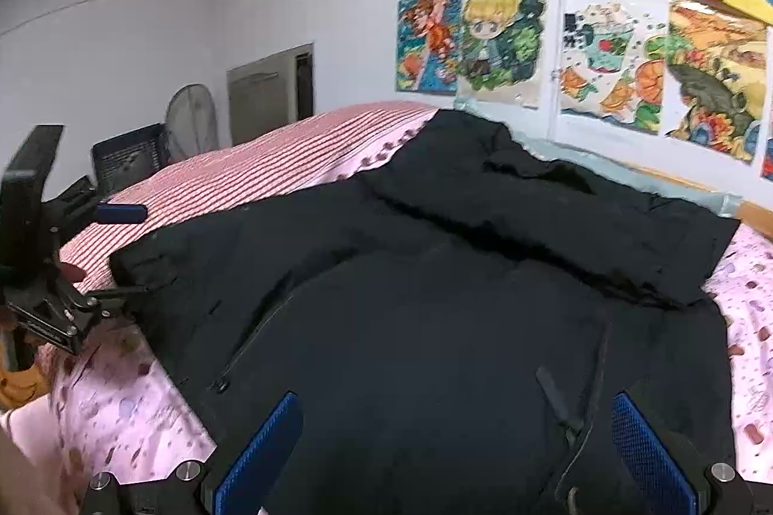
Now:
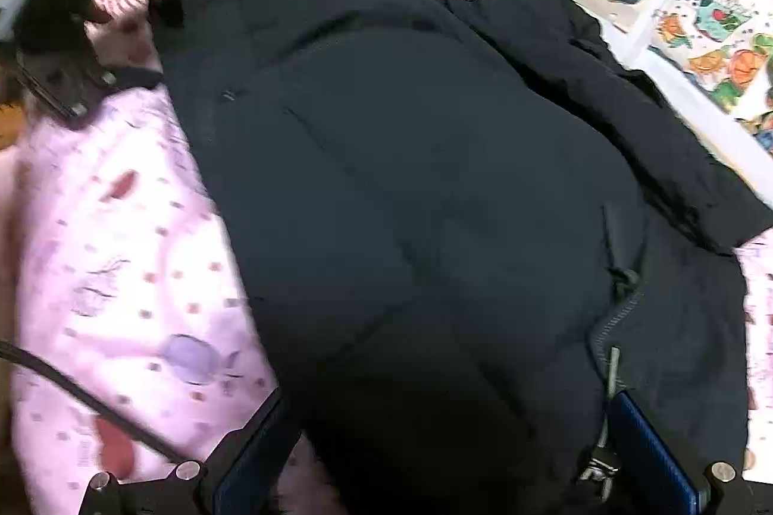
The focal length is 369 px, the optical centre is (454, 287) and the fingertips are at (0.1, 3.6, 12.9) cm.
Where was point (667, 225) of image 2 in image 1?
[630, 308]
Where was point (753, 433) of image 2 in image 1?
[760, 466]
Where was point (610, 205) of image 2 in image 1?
[543, 371]
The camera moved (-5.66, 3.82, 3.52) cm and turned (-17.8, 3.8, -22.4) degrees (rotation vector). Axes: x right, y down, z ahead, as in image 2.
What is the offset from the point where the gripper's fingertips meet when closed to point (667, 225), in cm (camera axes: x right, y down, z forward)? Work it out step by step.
Same point in image 1: (630, 308)
Lens distortion: too large to triangulate
Depth by eye: about 29.3 cm
Right of the camera: about 19.5 cm
Down from the camera: about -5.6 cm
Offset = (right, down, depth) - fingertips = (19.5, -5.6, 29.3) - (0.1, 3.6, 12.9) = (19.4, -9.2, 16.4) cm
Between the fingers? no
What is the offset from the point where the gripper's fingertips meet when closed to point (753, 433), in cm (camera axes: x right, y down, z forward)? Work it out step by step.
Same point in image 1: (760, 466)
Lens distortion: too large to triangulate
Depth by eye: about 17.6 cm
Right of the camera: about 20.6 cm
Down from the camera: about 10.1 cm
Offset = (right, down, depth) - fingertips = (20.6, 10.1, 17.6) - (0.1, 3.6, 12.9) = (20.5, 6.5, 4.7) cm
Between the fingers? no
